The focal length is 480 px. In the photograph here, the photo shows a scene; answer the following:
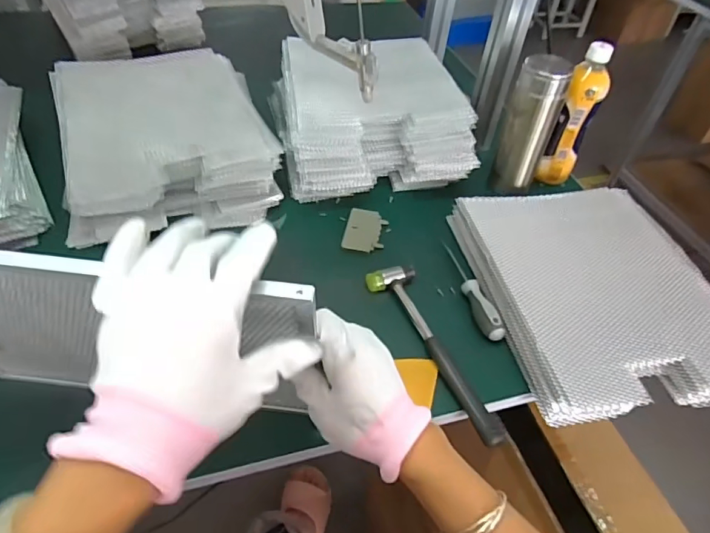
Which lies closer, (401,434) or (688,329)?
(401,434)

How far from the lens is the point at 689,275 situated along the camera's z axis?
24.18 inches

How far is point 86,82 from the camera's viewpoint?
721 mm

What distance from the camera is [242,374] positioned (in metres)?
0.262

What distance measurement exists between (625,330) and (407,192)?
0.364 meters

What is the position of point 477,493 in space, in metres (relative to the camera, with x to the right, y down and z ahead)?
(0.085, 0.158, 0.336)

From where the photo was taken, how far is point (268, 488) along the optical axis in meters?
1.443

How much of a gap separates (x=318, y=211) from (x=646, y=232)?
0.465 metres

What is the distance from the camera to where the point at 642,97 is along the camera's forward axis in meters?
1.773

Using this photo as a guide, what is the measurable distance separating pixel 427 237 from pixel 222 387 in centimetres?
48.8

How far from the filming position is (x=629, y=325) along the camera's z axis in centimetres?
61.9

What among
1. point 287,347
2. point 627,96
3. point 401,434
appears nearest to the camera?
point 287,347

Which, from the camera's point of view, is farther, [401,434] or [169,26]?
[169,26]

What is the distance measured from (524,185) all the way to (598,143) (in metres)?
1.489

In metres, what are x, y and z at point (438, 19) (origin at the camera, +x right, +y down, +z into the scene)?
(0.158, -0.468, 0.915)

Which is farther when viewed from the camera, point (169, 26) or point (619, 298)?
point (169, 26)

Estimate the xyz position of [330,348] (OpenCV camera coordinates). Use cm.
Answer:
(-1.7, 5.7, 33.7)

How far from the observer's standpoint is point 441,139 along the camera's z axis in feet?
2.270

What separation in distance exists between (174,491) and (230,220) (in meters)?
0.482

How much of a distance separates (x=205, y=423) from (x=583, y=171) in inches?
86.37

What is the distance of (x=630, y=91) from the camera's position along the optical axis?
1835 millimetres

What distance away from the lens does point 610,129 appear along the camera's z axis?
6.410 ft

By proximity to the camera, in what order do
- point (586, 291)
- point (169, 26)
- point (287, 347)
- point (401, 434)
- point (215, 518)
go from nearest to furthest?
1. point (287, 347)
2. point (401, 434)
3. point (586, 291)
4. point (169, 26)
5. point (215, 518)
